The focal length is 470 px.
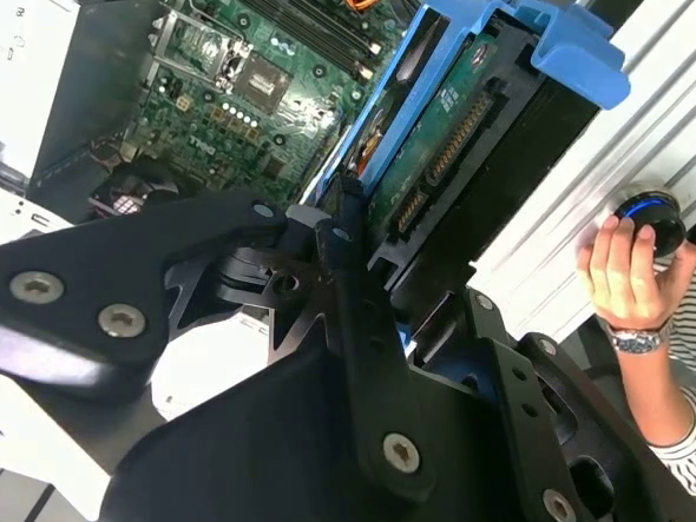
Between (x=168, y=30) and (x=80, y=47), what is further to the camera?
(x=168, y=30)

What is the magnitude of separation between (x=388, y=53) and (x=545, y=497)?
39.2 centimetres

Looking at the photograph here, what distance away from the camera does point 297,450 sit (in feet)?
0.21

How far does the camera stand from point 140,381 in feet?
0.22

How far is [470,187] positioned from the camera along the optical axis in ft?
0.38

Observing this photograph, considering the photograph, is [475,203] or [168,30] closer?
[475,203]

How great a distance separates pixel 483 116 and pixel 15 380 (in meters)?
0.10

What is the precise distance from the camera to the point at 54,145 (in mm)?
333

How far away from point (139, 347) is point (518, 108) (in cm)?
9.1

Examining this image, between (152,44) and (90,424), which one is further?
(152,44)

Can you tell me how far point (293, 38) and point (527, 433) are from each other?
1.295 feet

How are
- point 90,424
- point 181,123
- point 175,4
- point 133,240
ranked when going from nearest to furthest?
point 90,424 → point 133,240 → point 175,4 → point 181,123

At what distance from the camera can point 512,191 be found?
114 mm

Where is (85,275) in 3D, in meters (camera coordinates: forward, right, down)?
(0.072, -0.040, 0.002)

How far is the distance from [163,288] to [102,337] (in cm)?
1.5

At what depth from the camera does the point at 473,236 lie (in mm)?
121

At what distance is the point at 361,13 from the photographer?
374 mm

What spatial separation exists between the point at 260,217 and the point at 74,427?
57mm

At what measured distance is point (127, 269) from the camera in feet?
0.25

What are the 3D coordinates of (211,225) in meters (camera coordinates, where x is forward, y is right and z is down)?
(0.096, -0.028, -0.007)

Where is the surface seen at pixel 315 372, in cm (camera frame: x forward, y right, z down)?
(7.9, -0.5, 1.9)

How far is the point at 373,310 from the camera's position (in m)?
0.09

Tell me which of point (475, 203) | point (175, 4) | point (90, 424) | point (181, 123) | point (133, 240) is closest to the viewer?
point (90, 424)
